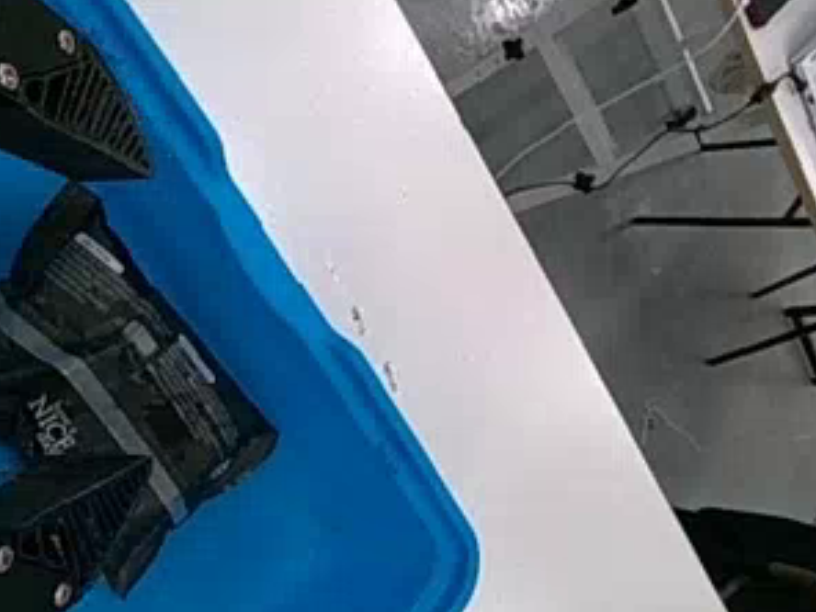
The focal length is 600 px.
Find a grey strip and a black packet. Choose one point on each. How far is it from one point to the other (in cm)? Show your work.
Grey strip: pixel (12, 323), depth ≈ 21.5 cm
Black packet: pixel (81, 368), depth ≈ 22.1 cm
Offset across the image ≈ 2.8 cm
Depth offset = 22.1 − 21.5 = 0.6 cm
Distance = √(offset across the image² + depth offset²) = √(2.8² + 0.6²) = 2.9 cm
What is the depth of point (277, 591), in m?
0.28
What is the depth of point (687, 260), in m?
1.85
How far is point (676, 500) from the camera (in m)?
1.71
